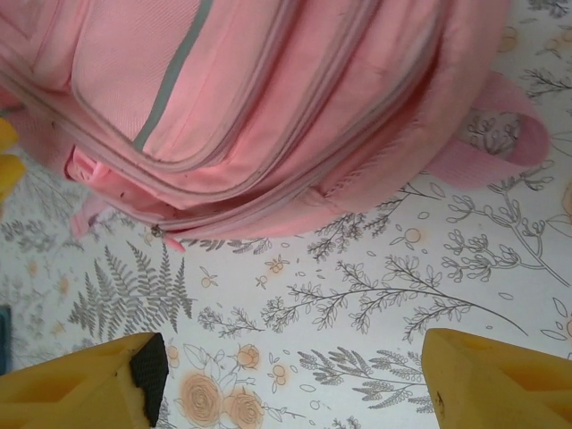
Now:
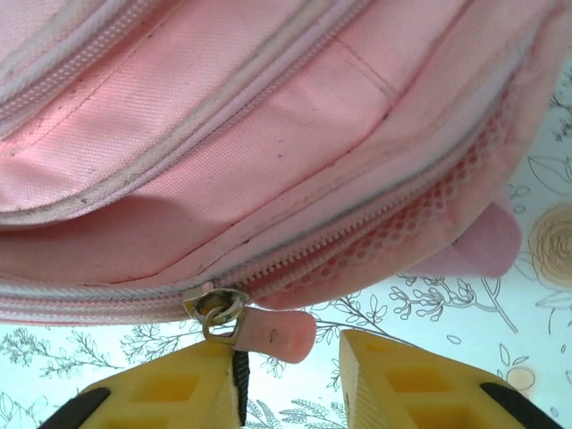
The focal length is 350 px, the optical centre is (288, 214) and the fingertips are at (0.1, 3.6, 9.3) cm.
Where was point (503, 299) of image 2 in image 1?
[548, 258]
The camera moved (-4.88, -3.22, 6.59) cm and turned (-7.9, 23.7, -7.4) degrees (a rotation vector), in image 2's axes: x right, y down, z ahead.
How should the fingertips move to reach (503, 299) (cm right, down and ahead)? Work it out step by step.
Match in image 1: (548, 258)
Lens distortion: small
Corrected for the turn = (548, 258) rotated by (7.9, -23.7, 7.4) degrees = (364, 224)
Disparity in x = 364 - 503 = -139 px
Pixels from centre = 364 - 288 = 76 px
Depth = (focal length * move right - pixels from centre * move ahead) / disparity = (350 * (-4.88) - 76 * 6.59) / (-139) = (-1708 - 500.84) / (-139) = -2208.84 / (-139) = 15.9 cm
Right of the camera = (x - centre x) * depth / focal length = (503 - 288) * 15.9 / 350 = 9.8 cm
Down from the camera = (y - centre y) * depth / focal length = (299 - 214) * 15.9 / 350 = 3.9 cm
From the fingertips = (right, down, depth) - fingertips = (9.8, 3.9, 15.9) - (0.1, 3.6, 9.3) = (9.7, 0.3, 6.6) cm
Is that point where the fingertips would close? no
